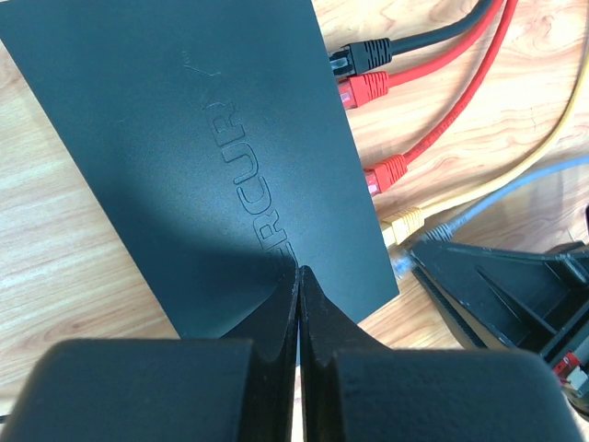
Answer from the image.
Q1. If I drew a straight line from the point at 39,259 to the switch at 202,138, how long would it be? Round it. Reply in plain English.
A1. Around 0.08 m.

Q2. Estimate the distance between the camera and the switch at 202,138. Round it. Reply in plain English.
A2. The switch at 202,138 sits about 0.12 m away.

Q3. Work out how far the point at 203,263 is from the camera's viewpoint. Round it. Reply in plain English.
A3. The depth is 0.13 m.

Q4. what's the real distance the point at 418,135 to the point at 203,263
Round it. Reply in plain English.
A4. 0.14 m or so.

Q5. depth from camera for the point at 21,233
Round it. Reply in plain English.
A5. Roughly 0.13 m from the viewpoint.

